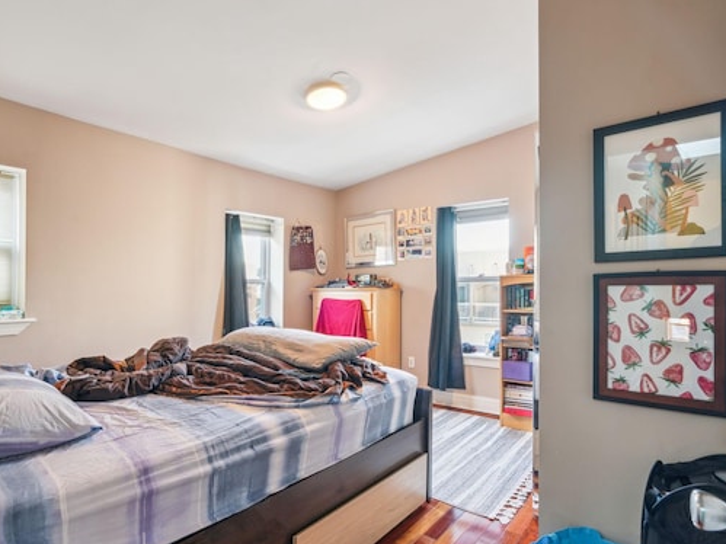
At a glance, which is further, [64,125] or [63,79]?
[64,125]

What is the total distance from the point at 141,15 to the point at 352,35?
1053 mm

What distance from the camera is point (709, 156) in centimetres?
119

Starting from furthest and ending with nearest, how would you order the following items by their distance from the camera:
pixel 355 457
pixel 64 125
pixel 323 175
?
pixel 323 175, pixel 64 125, pixel 355 457

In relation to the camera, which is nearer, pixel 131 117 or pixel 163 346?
pixel 163 346

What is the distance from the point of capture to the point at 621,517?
1.28 meters

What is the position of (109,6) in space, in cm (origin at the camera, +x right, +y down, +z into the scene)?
(-116, -121, 182)

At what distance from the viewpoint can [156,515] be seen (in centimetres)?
112

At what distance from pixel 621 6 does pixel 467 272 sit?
301 centimetres

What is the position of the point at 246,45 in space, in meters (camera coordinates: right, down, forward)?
(-0.64, -1.23, 2.19)

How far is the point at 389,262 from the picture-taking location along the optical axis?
453 cm

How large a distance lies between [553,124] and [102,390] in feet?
6.74

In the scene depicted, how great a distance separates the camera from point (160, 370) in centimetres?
190

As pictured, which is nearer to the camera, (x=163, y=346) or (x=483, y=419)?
(x=163, y=346)

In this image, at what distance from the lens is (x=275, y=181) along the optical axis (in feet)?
13.9

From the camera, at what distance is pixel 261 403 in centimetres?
167

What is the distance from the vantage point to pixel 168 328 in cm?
328

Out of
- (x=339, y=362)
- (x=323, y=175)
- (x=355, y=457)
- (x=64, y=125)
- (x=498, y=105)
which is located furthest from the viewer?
(x=323, y=175)

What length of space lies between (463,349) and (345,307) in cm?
128

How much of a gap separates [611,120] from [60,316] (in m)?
3.25

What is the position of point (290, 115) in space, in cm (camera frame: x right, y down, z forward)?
(-55, -116, 300)

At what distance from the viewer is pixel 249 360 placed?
2.15 m

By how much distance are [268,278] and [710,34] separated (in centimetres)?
381
